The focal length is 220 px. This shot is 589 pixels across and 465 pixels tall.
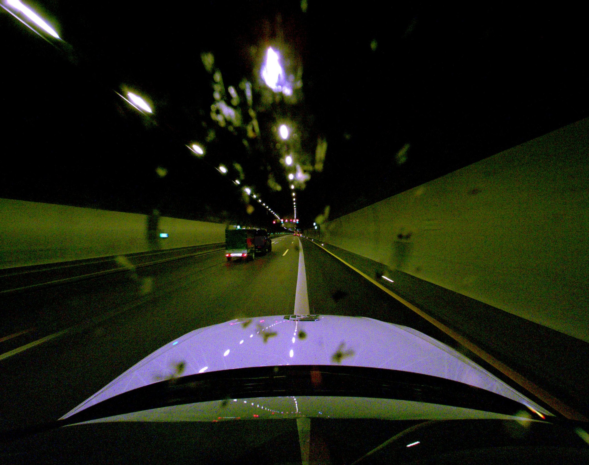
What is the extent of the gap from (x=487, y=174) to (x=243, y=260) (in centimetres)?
1080

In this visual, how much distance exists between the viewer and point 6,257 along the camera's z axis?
9404 millimetres

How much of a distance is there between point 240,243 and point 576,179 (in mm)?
10224

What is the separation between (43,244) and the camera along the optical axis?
10.9m

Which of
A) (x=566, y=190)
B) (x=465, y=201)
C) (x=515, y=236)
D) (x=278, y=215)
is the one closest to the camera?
(x=566, y=190)

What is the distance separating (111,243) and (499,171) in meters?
19.6

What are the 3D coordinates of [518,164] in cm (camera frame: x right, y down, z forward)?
(389, -117, 390)

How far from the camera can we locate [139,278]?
24.4 ft

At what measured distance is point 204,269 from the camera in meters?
9.44

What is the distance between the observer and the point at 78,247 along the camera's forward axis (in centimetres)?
1252

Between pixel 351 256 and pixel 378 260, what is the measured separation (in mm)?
3117

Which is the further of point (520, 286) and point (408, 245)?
point (408, 245)

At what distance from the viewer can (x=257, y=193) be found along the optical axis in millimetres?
34848

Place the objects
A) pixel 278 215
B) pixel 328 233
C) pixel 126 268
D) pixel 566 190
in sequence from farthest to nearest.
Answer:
1. pixel 278 215
2. pixel 328 233
3. pixel 126 268
4. pixel 566 190

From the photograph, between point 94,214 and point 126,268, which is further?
point 94,214

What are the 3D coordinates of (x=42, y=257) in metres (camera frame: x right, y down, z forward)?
(-12.43, 1.25, 10.70)

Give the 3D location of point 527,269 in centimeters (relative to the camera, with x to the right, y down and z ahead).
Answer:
(402, 66, 388)

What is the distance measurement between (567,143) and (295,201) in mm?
38300

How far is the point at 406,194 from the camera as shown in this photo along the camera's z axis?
8.02 meters

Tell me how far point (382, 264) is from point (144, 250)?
1775cm

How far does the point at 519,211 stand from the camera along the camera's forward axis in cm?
404

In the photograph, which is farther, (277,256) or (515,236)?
(277,256)

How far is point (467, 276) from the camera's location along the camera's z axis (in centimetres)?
517
